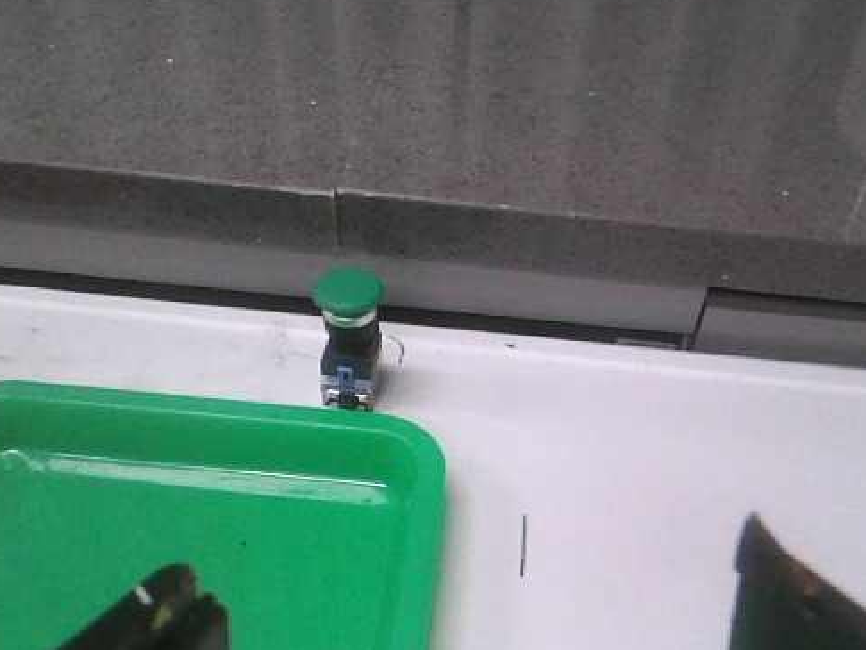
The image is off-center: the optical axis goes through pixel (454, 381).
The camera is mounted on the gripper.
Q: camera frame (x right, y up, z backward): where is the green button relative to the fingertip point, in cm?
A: -6.0, 7.8, -34.9
